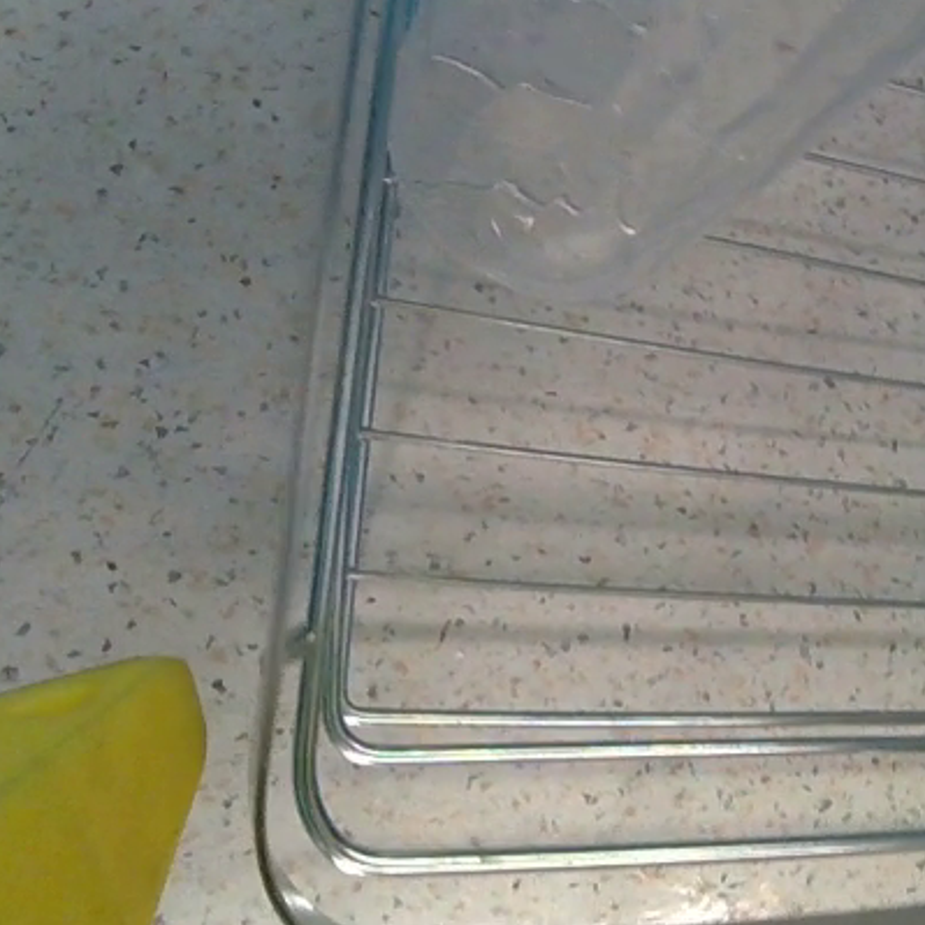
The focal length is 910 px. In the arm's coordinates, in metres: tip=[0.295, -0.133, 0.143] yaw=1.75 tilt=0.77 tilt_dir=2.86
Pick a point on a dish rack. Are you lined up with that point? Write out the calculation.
Dish rack: at (671, 578)
Where the gripper would land if it went straight down: (375, 627)
Offset right in the image ≈ 0.078 m
Offset up in the image ≈ 0.012 m
Image right, in the arm's axes = (cos(yaw), sin(yaw)) = (cos(1.75), sin(1.75)) = (-0.178, 0.984)
Image up, in the arm's axes = (-sin(yaw), cos(yaw)) = (-0.984, -0.178)
Move = offset right * image right + offset up * image up = 0.078 * (-0.178, 0.984) + 0.012 * (-0.984, -0.178) = (-0.026, 0.075) m
Target = tip + move = (0.295, -0.133) + (-0.026, 0.075) = (0.269, -0.058) m
Length of the move = sqrt((-0.026)^2 + 0.075^2) = 0.079 m
Lined up (within 0.02 m)? 0.079 >= 0.02, so no
